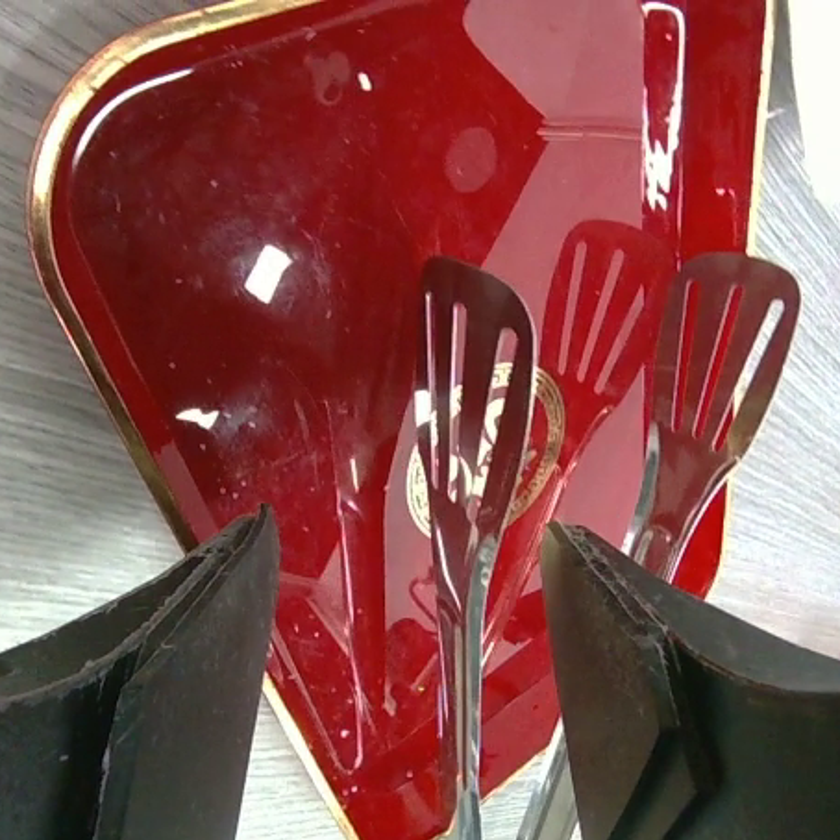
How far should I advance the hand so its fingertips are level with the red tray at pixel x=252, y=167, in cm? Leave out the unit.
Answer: 4.3
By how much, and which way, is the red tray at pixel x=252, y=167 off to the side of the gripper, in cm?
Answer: left by 2.9
